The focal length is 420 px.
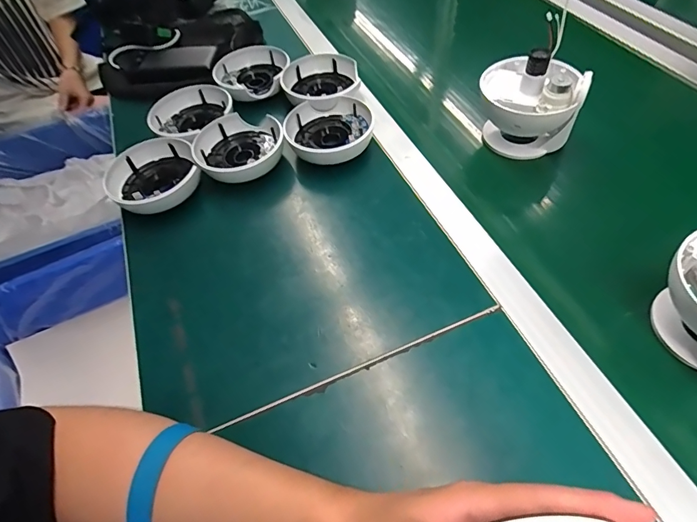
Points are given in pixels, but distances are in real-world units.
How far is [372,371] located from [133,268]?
0.312 m

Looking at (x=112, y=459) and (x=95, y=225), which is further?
(x=95, y=225)

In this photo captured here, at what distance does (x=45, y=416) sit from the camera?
309 mm

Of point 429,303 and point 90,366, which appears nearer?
point 429,303

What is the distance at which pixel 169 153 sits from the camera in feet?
1.863

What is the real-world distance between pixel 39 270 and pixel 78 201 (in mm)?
285

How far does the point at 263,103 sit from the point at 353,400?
0.477m

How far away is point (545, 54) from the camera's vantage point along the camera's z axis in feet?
1.568

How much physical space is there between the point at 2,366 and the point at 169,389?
1.802 feet

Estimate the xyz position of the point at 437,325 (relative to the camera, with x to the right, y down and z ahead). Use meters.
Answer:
(0.086, 0.062, 0.410)

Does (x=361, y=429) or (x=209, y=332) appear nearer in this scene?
(x=361, y=429)

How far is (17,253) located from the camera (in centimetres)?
72.5

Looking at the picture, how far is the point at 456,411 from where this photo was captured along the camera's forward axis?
1.191 ft

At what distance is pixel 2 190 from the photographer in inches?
36.76

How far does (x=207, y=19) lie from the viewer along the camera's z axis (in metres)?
0.845

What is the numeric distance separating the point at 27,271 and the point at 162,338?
458mm

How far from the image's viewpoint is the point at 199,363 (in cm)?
41.1

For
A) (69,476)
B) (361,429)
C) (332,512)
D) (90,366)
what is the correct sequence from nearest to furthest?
1. (332,512)
2. (69,476)
3. (361,429)
4. (90,366)

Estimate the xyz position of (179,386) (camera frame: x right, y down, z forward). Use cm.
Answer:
(-16.1, 11.9, 40.0)

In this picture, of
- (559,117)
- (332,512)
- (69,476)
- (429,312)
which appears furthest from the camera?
(559,117)

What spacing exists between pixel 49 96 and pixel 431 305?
1.029 m

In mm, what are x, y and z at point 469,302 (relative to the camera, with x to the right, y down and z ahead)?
(120, 41, 418)

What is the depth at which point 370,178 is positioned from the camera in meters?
0.530
